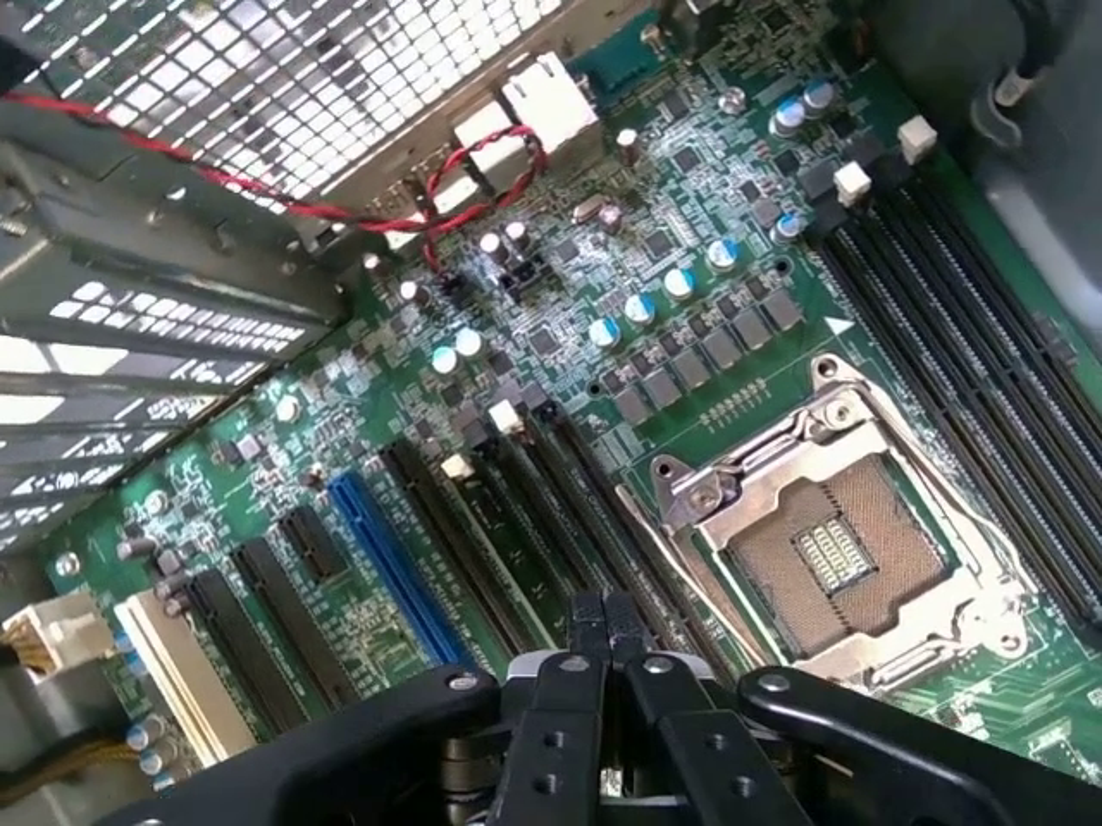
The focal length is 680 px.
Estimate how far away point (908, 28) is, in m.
0.18
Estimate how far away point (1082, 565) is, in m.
0.18
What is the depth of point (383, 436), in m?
0.22
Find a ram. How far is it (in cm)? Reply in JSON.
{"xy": [517, 548], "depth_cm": 20.6}
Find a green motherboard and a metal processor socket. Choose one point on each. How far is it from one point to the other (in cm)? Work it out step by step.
Green motherboard: pixel (569, 336), depth ≈ 21.0 cm
Metal processor socket: pixel (846, 532), depth ≈ 19.7 cm
Gap across the image ≈ 10.0 cm
Depth gap = 21.0 - 19.7 = 1.3 cm
Total distance = √(gap across the image² + depth gap²) = √(10.0² + 1.3²) = 10.1 cm
